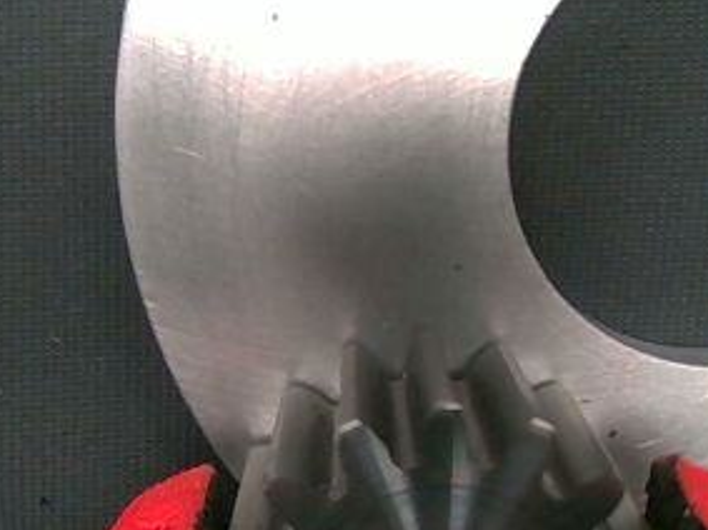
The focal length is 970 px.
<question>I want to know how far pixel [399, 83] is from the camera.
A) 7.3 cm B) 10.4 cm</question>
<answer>B) 10.4 cm</answer>
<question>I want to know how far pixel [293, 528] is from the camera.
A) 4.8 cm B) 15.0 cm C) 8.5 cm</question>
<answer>C) 8.5 cm</answer>
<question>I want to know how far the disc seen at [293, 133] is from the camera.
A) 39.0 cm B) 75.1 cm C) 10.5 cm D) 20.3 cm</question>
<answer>C) 10.5 cm</answer>
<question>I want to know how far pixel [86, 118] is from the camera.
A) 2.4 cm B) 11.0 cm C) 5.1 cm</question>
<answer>B) 11.0 cm</answer>
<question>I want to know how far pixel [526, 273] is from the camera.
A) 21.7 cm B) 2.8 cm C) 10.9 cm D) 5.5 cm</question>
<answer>C) 10.9 cm</answer>
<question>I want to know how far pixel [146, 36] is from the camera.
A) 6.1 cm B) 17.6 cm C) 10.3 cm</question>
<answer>C) 10.3 cm</answer>
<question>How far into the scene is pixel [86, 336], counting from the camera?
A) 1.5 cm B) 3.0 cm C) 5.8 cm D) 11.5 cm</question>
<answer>D) 11.5 cm</answer>
